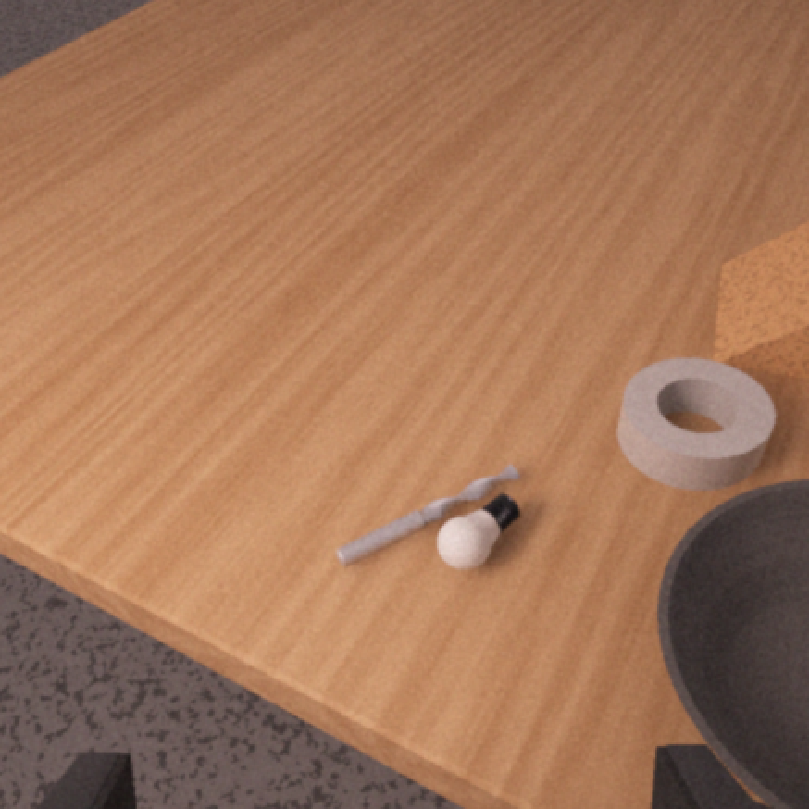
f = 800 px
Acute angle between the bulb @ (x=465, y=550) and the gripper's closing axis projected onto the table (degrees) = 42
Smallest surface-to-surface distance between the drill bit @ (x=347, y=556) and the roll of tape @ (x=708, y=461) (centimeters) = 5
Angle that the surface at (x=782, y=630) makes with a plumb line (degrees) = 90
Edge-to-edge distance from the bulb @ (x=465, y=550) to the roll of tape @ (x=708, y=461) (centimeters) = 6
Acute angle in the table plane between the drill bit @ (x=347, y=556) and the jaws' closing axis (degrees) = 29
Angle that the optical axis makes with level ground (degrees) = 43
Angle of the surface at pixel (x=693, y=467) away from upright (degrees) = 1
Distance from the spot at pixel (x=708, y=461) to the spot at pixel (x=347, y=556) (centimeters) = 14
